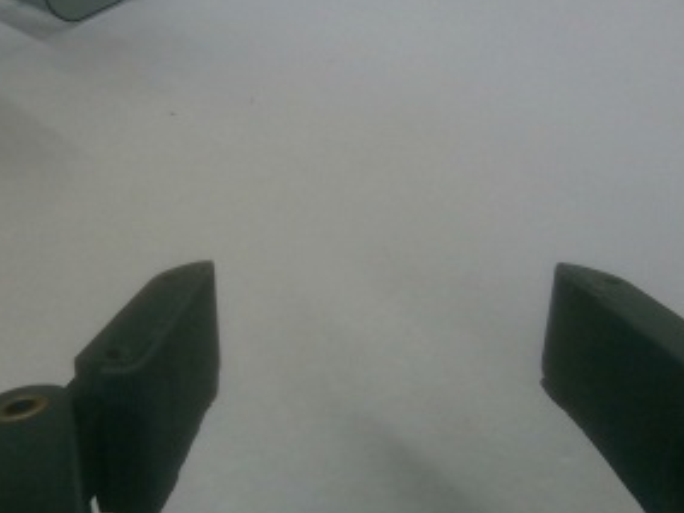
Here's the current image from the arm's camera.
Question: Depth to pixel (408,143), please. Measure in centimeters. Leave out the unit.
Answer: 23.7

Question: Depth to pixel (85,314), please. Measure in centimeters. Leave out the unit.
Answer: 18.1

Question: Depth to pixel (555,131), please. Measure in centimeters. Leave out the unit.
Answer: 24.1

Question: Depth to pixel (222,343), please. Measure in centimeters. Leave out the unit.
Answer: 17.3

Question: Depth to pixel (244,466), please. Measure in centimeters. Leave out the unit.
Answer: 14.8

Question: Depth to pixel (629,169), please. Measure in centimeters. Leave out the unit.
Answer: 22.4

